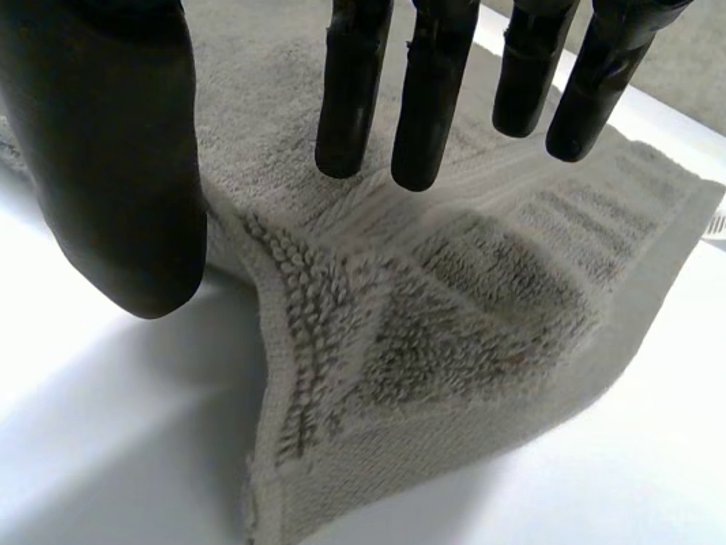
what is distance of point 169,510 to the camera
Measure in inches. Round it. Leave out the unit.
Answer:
8
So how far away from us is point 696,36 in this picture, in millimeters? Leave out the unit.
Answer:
590
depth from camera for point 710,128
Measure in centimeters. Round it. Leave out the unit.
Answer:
61
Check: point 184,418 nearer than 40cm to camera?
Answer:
yes
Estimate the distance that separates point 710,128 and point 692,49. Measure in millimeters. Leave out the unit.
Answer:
90
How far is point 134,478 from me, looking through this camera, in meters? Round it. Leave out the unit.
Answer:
0.20
